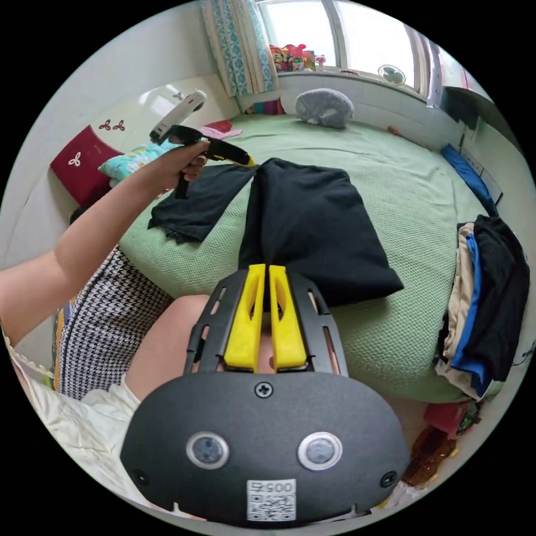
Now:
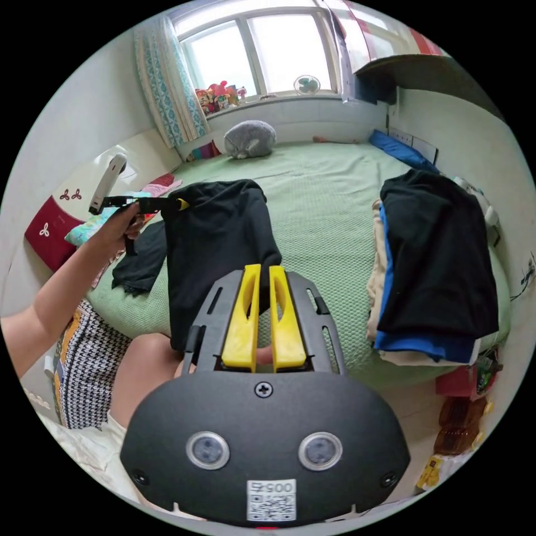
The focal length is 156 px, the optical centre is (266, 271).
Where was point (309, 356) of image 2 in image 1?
on the gripper
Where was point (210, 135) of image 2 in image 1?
[277, 93]
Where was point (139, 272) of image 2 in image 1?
[189, 217]
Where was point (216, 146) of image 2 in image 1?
[282, 104]
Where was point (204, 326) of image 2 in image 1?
on the gripper
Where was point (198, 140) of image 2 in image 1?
[263, 95]
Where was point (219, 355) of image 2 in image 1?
on the gripper
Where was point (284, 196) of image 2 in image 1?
[372, 180]
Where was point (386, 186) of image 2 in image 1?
[479, 222]
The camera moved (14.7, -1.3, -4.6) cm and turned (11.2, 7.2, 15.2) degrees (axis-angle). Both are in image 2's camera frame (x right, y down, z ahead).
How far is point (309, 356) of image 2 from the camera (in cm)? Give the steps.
In image 1: it moves with the camera, so can't triangulate
Estimated depth: about 6.1 cm
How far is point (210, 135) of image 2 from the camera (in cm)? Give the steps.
In image 1: (277, 93)
Lens distortion: too large to triangulate
Estimated depth: about 118.0 cm
